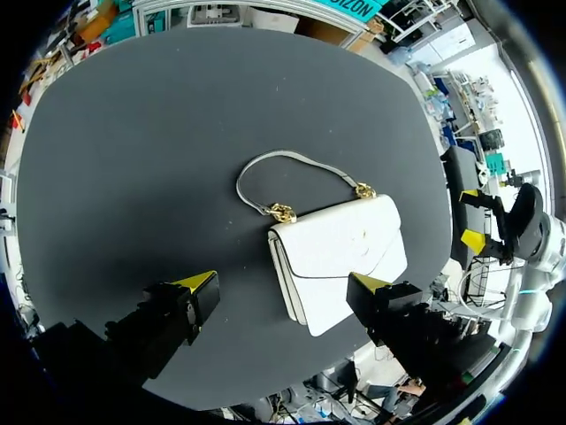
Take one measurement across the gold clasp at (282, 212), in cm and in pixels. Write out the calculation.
Actual span: about 3.2 cm
Edges: (269, 210), (296, 216)
Span in pixels = sqrt((296 - 269)^2 + (216 - 210)^2) = 28 px
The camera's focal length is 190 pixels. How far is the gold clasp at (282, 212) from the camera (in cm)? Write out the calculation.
Distance = focal length * actual span / span in pixels = 190 * 3.2 / 28 = 21.7 cm
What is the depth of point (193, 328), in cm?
7.0
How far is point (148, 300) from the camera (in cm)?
6.1
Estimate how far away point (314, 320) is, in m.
0.18
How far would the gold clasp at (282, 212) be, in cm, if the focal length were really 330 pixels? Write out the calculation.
Distance = focal length * actual span / span in pixels = 330 * 3.2 / 28 = 37.7 cm
